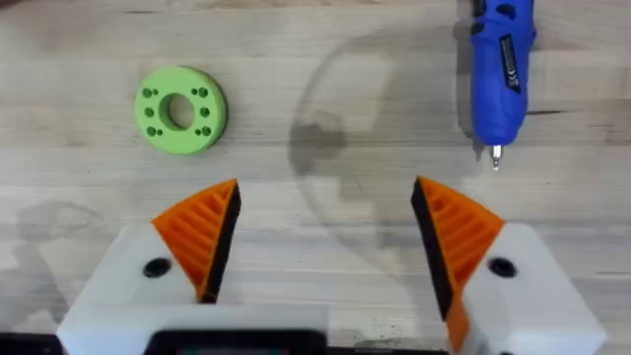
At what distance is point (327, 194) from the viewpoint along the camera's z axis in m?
0.390

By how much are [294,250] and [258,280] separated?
58mm

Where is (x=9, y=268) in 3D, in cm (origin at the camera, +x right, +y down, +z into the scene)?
(-38.1, 11.9, 44.1)

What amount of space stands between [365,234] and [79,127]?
333 mm

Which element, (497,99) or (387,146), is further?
(387,146)

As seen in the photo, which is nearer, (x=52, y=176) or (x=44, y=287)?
(x=52, y=176)

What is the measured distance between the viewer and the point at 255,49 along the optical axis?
36.1cm

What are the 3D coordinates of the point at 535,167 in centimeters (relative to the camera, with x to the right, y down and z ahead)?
(22.0, -0.5, 36.8)

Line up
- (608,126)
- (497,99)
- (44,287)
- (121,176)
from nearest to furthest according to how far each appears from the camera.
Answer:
(497,99)
(608,126)
(121,176)
(44,287)

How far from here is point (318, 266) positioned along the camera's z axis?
41.1 centimetres

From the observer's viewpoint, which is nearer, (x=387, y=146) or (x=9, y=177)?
(x=387, y=146)

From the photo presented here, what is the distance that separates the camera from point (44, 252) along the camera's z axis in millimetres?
432

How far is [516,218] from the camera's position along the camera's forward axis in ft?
1.252

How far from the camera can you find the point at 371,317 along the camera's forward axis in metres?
0.422

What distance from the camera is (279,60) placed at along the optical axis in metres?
0.361

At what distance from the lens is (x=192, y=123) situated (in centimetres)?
38.0

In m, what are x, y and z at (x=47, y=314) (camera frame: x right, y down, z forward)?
(-0.343, 0.179, 0.454)

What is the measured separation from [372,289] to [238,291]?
157 millimetres

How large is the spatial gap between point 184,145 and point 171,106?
0.155 feet

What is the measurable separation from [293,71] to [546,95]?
9.82 inches

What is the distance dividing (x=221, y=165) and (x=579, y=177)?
372 mm

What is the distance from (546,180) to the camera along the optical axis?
1.214ft

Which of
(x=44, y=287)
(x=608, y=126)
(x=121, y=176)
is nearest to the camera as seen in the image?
(x=608, y=126)
